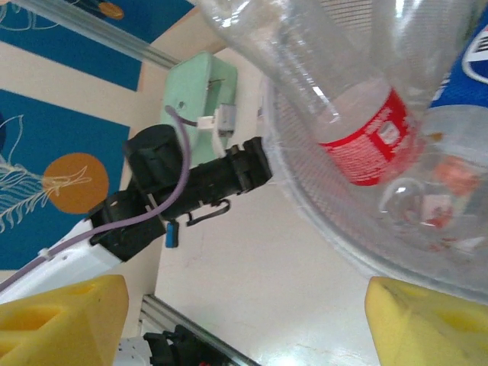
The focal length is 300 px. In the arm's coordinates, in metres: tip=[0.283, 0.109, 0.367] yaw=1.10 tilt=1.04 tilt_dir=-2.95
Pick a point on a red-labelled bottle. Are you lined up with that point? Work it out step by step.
Red-labelled bottle: at (364, 145)
Spot straight below the gripper: (481, 276)
Offset right in the picture ≈ -0.002 m
Offset up in the picture ≈ 0.081 m
Picture right, in the arm's axes = (cos(yaw), sin(yaw)) = (cos(1.10), sin(1.10)) = (0.454, 0.891)
Picture up, in the arm's axes = (-sin(yaw), cos(yaw)) = (-0.891, 0.454)
Move = offset right * picture right + offset up * picture up = -0.002 * (0.454, 0.891) + 0.081 * (-0.891, 0.454) = (-0.073, 0.035) m
Target = tip + move = (0.283, 0.109) + (-0.073, 0.035) = (0.210, 0.144) m
Length of the move = sqrt((-0.073)^2 + 0.035^2) = 0.081 m
Lined up (within 0.02 m)? 0.081 >= 0.02, so no
